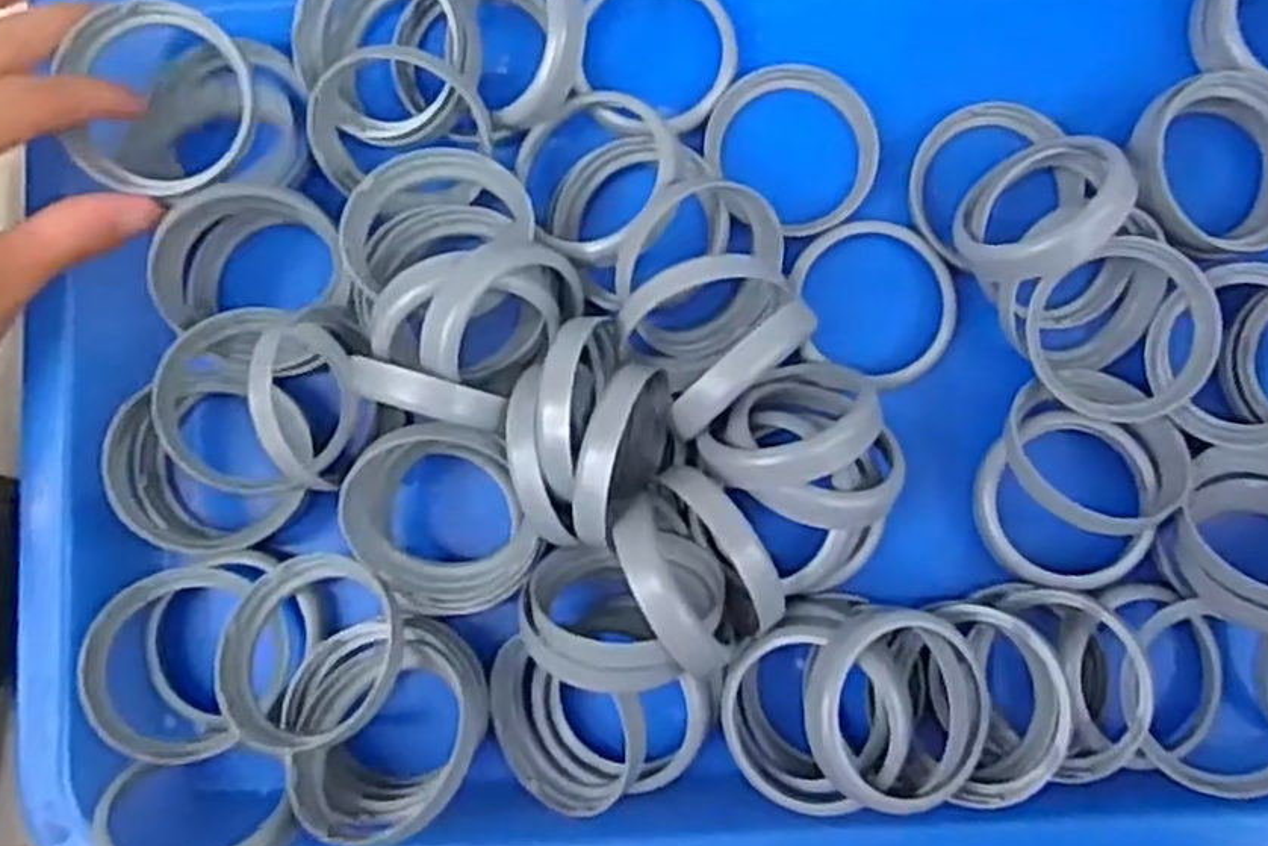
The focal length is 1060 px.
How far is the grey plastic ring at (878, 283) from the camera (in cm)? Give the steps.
Endpoints: (795, 294), (957, 294)
Real span: about 5.5 cm
Span in the image = 957 - 795 = 162 px
Distance from the camera = focal length * real span / span in the image = 1060 * 5.5 / 162 = 36.0 cm
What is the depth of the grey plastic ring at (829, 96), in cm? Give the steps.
Endpoints: (735, 81), (862, 202)
Real span: about 6.1 cm
Span in the image = sqrt((862 - 735)^2 + (202 - 81)^2) = 175 px
Distance from the camera = focal length * real span / span in the image = 1060 * 6.1 / 175 = 36.9 cm
